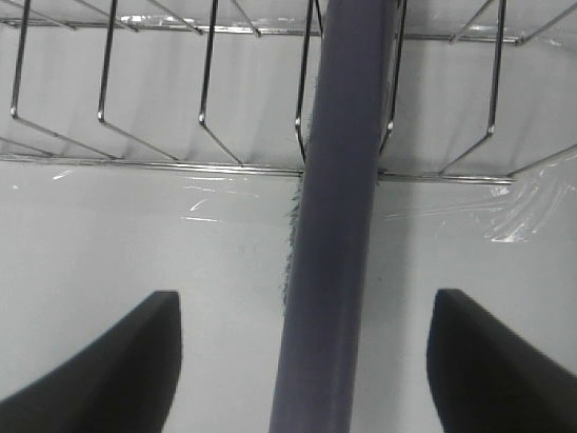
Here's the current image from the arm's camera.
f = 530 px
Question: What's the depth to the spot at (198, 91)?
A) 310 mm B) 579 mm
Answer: A) 310 mm

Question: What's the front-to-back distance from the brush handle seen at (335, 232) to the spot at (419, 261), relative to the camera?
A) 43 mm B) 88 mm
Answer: B) 88 mm

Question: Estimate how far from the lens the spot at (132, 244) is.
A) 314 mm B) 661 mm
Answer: A) 314 mm

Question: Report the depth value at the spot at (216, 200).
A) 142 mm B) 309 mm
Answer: B) 309 mm

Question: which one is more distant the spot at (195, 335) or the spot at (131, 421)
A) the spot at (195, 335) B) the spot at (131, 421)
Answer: A) the spot at (195, 335)

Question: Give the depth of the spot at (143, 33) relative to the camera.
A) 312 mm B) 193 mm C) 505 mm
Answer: A) 312 mm

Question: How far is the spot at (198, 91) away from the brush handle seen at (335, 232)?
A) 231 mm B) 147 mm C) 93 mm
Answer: B) 147 mm

